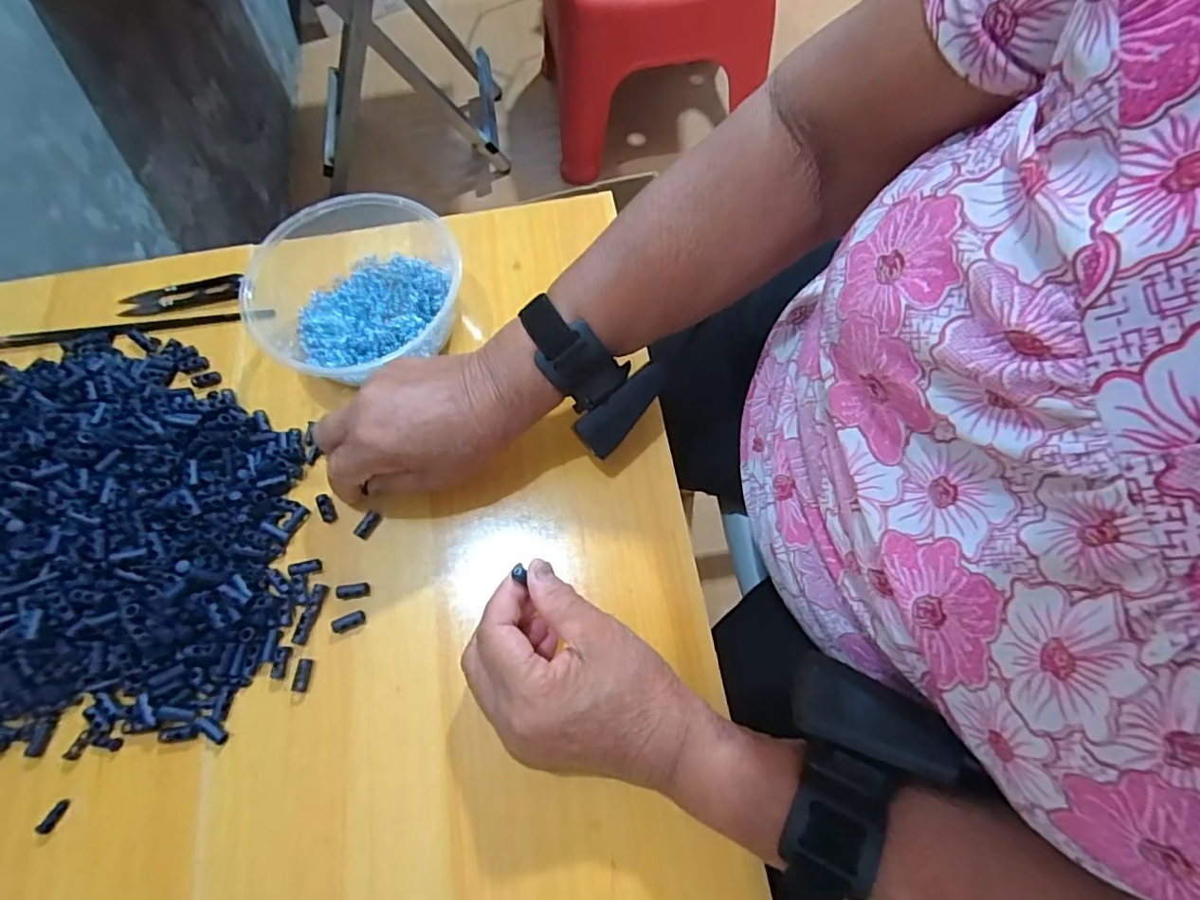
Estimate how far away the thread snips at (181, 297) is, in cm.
43.4
